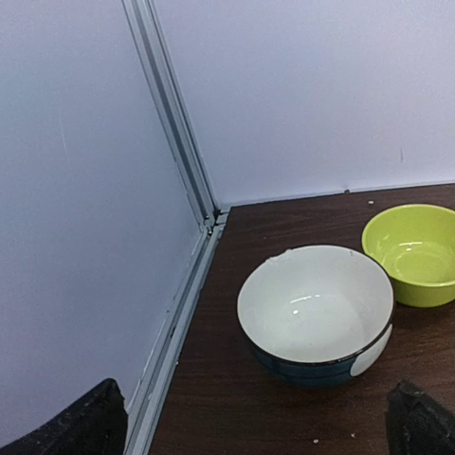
Operator: Along the approach direction, how far must the gripper still advance to reach the lime green bowl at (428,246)?
Robot: ~19.8 cm
Operator: Does the lime green bowl appear on the right-hand side relative to the gripper?
Robot: Yes
